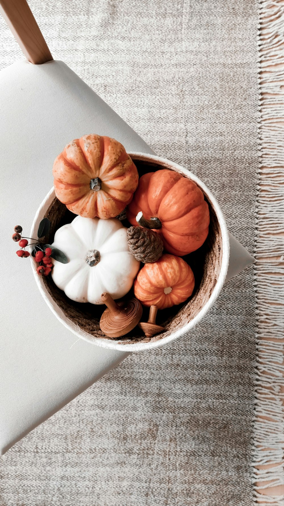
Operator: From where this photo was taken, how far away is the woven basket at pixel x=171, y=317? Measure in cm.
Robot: about 61.1 cm
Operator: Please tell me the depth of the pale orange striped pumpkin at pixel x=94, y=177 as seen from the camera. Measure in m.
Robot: about 0.539 m
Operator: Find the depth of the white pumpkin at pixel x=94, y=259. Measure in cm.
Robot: about 57.3 cm
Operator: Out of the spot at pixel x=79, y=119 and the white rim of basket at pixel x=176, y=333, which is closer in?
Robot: the white rim of basket at pixel x=176, y=333
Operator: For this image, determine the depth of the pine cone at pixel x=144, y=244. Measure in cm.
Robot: about 53.3 cm
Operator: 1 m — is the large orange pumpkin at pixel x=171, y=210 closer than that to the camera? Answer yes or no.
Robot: yes
